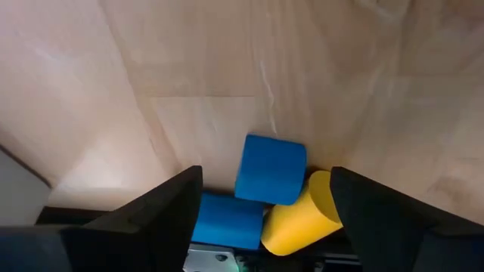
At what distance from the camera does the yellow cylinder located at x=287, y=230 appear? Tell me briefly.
It's roughly 5.4 inches from the lens.

